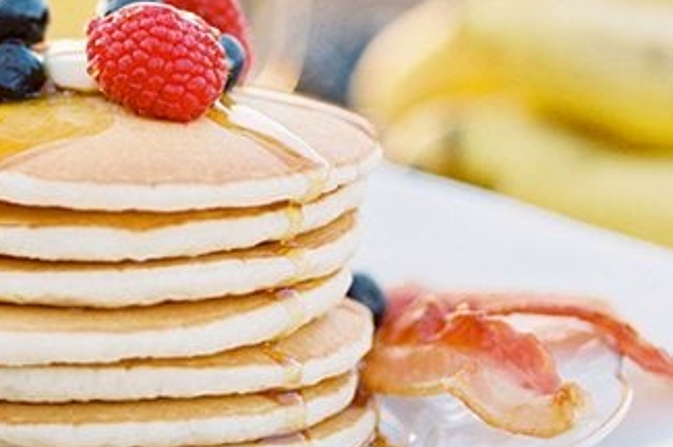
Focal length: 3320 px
The pancake located at <98, 280> is at a depth of 583 millimeters.
The distance of the spot at pixel <245, 388> from the pancake located at <98, 280> is about 33 millimeters.
From the raspberry located at <158, 61> to the top pancake located at <131, 152> it is 20 millimeters.
Relative to the camera, the raspberry located at <158, 61> sits at a depth of 603 millimeters.
The range from the camera to the spot at pixel <245, 388> is 588 millimeters.
The z-distance from the camera to the top pancake located at <131, 152> is 593 millimeters.
The picture puts the spot at pixel <214, 185> at a depth of 586 millimeters.
The distance between the lens and the spot at pixel <36, 261> is 587 millimeters.
